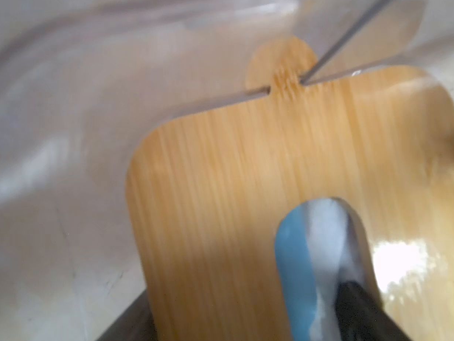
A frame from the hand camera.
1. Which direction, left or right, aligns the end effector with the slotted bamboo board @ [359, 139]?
right
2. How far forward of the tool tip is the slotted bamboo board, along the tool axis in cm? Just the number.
1.4
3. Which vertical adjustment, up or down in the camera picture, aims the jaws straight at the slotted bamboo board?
up
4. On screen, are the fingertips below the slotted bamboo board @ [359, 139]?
yes
